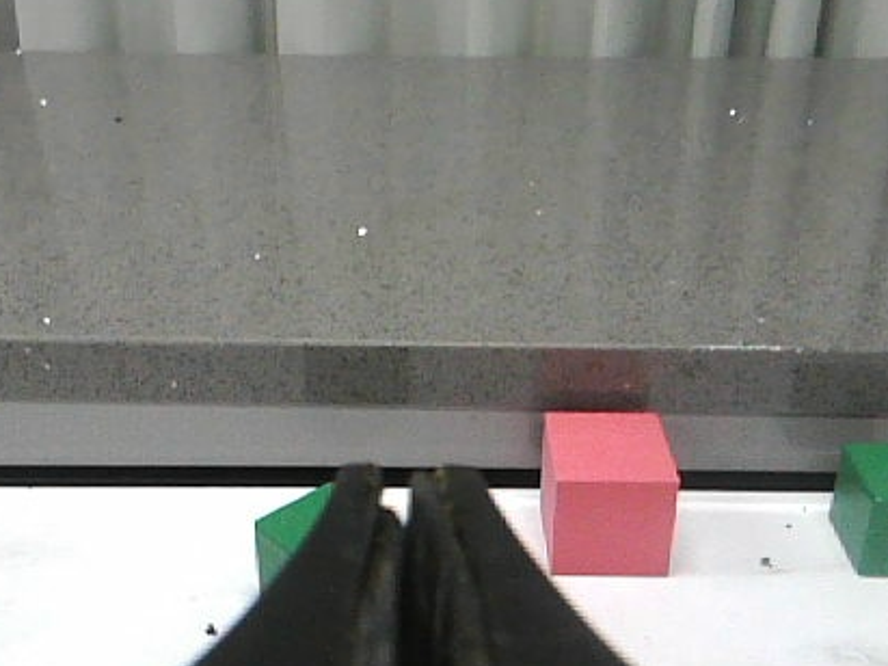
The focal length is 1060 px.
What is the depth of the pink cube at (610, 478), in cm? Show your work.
Physical span: about 8.2 cm
Edges: (610, 411), (610, 574)
Span in the image = 574 - 411 = 163 px
Distance from the camera = focal length * physical span / span in the image = 1060 * 8.2 / 163 = 53.3 cm
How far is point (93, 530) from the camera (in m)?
0.569
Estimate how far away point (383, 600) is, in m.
0.095
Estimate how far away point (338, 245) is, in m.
0.672
